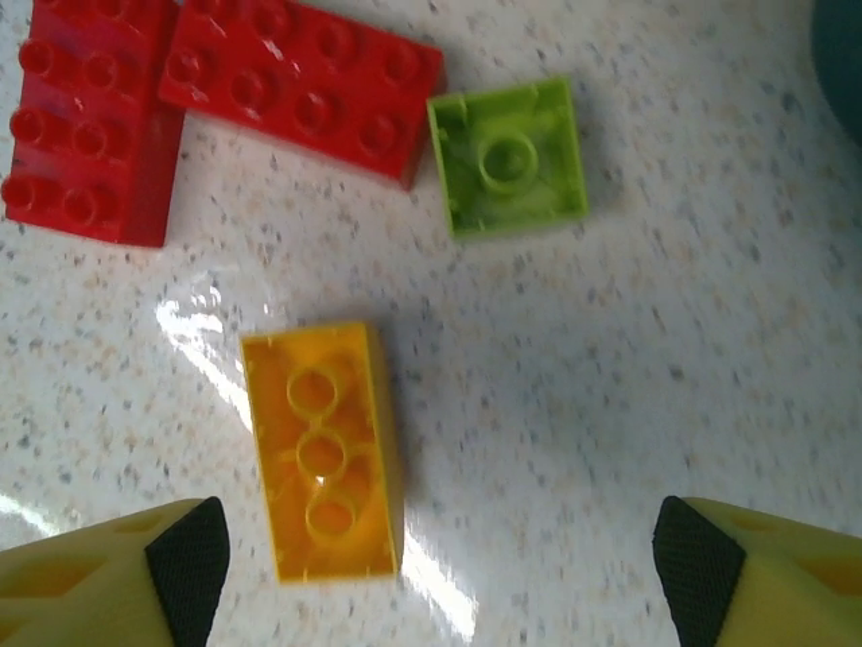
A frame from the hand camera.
How should I move — left/right, up/down — so the gripper aims at the small square green brick seen at (507,155)?
[1] right: 0.6 inches, then down: 2.1 inches [2] right: 0.6 inches, then up: 2.1 inches

[2]

What's the along-axis gap between the gripper tips and the small square green brick seen at (507,155)?
[1] 11.8 inches [2] 2.3 inches [3] 4.0 inches [4] 6.9 inches

[2]

If the end effector travels 0.9 inches straight along where it's pointed, does it stop short of the oblong orange-yellow plastic brick seen at (323,450)?
[1] Yes [2] No

[1]

Is the oblong orange-yellow plastic brick seen at (323,450) located on the left relative to the gripper in this image?
[1] Yes [2] No

[1]

